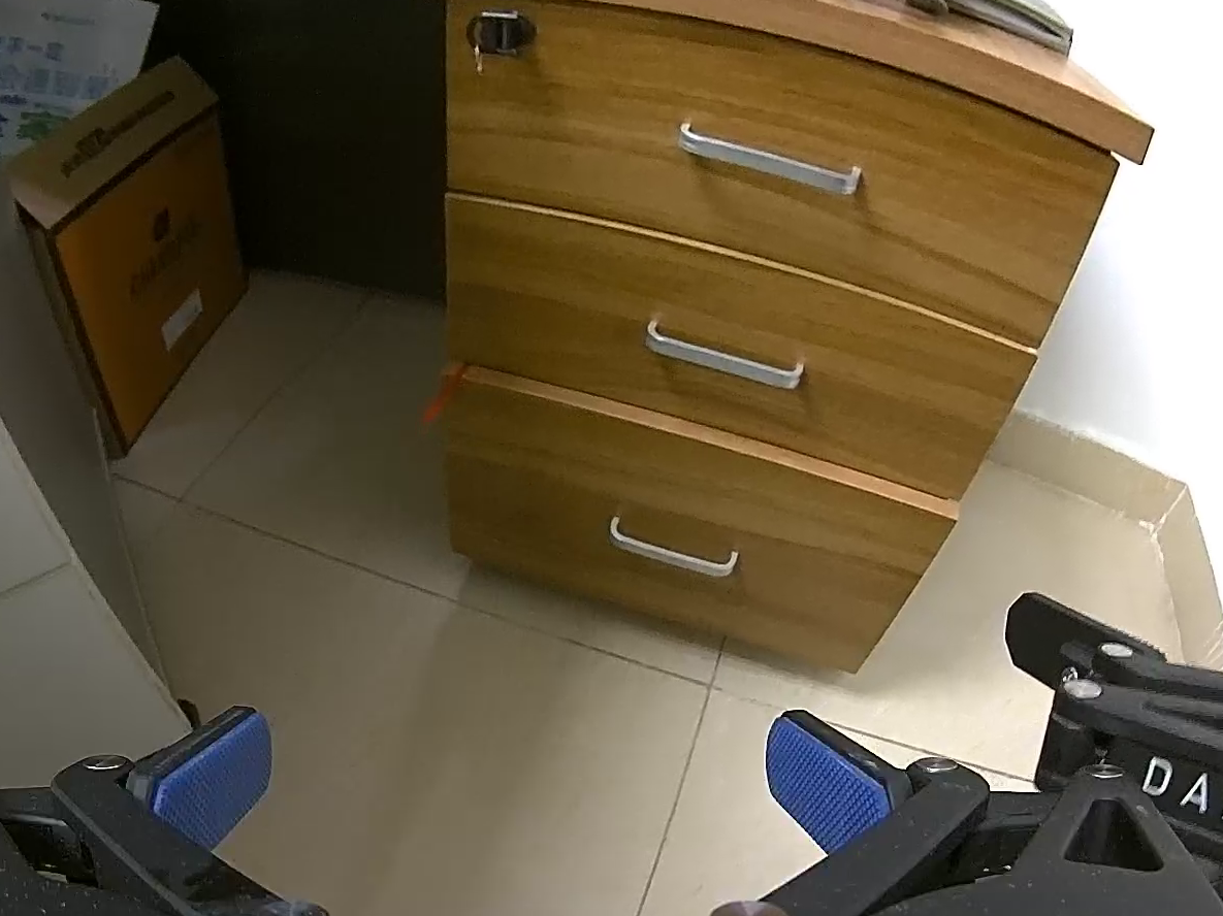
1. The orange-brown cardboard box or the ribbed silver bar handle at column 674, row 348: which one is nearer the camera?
ribbed silver bar handle
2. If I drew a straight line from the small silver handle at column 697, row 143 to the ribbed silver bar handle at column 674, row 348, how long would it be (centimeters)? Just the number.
13.6
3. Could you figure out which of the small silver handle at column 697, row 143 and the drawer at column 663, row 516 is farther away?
drawer
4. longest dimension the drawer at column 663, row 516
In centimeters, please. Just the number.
38.7
